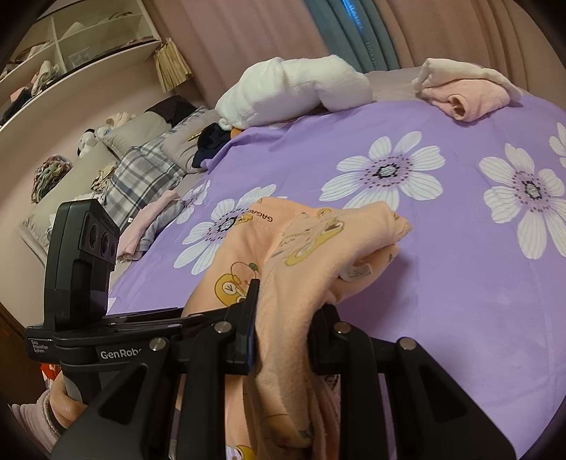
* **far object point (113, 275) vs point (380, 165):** point (113, 275)
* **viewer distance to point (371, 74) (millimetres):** 850
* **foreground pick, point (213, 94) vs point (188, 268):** point (188, 268)
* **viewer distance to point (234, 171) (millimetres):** 599
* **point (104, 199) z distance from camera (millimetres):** 686
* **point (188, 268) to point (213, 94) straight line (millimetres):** 1554
